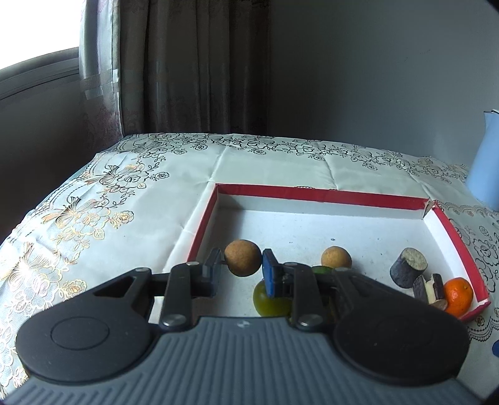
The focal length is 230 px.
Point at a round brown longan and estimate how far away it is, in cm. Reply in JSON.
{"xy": [242, 257], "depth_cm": 13.5}
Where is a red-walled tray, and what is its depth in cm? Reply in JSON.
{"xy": [315, 195], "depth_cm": 27.5}
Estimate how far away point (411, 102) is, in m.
0.79
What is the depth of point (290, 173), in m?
0.38
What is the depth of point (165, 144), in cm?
48.0
